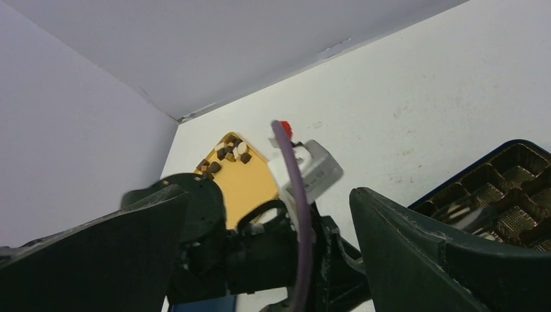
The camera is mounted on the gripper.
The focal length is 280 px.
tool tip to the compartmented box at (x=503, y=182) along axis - 5 inches
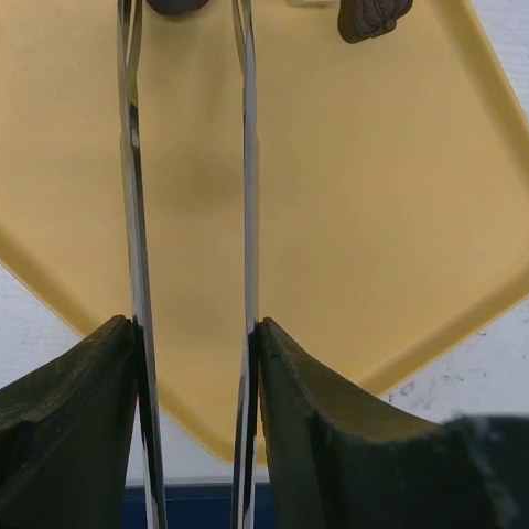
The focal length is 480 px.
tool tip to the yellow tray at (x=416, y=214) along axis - 4 inches
